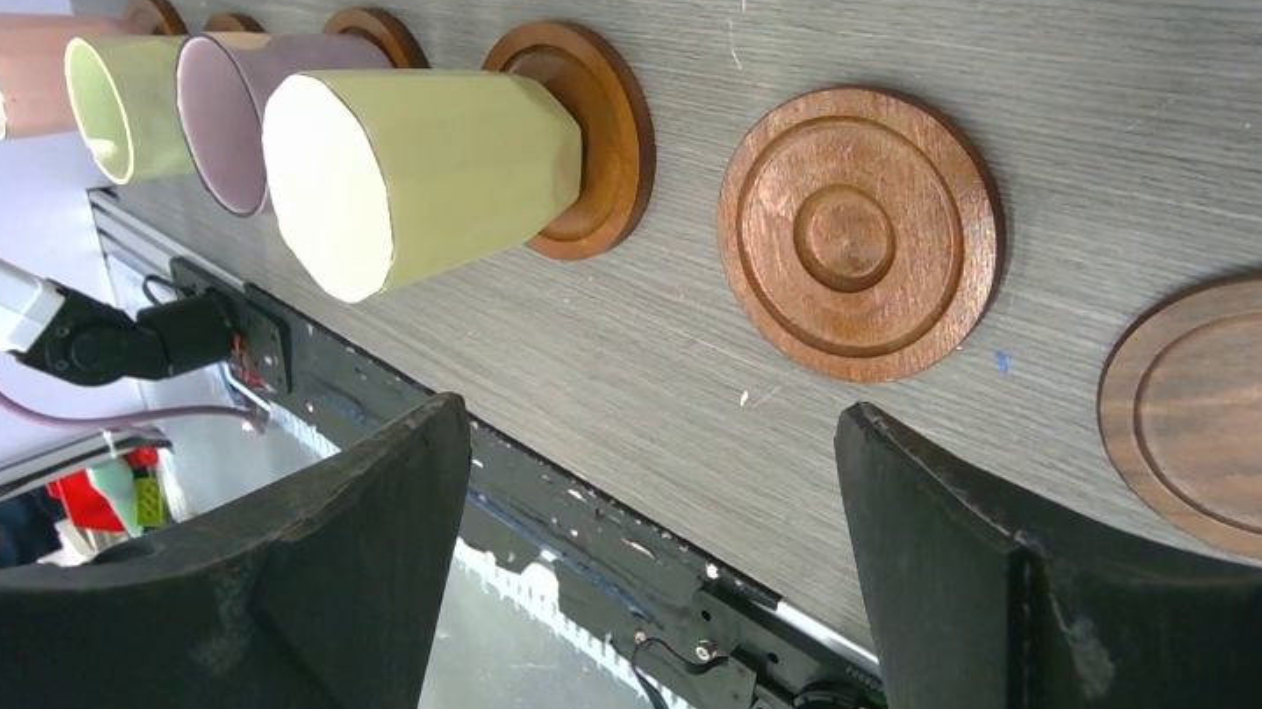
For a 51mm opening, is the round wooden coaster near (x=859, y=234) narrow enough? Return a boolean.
false
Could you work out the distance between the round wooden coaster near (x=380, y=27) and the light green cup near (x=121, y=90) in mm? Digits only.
167
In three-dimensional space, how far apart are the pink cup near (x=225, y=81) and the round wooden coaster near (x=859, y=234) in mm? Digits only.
324
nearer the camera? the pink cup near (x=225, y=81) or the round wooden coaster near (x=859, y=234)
round wooden coaster
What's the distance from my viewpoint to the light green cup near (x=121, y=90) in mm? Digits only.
434
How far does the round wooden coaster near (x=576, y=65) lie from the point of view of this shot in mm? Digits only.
329
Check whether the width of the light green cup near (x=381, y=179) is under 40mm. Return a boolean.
false
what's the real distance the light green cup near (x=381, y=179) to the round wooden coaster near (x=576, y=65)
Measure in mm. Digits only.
115
